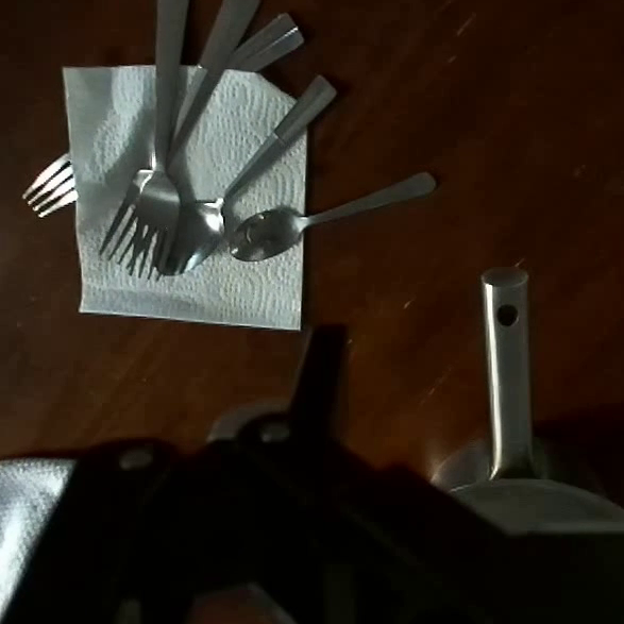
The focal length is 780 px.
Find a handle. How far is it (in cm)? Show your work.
Location: (415, 187)
Edges: (307, 222), (434, 180)
Span in pixels = sqrt((434 - 307)**2 + (222 - 180)**2) = 134 px
Physical span ~ 8.5 cm
Distance = focal length * physical span / span in pixels = 780 * 8.5 / 134 = 49.5 cm
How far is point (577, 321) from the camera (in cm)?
51.4
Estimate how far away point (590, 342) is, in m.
0.518
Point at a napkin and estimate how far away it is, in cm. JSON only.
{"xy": [231, 291], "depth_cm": 51.9}
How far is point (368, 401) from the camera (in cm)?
54.3
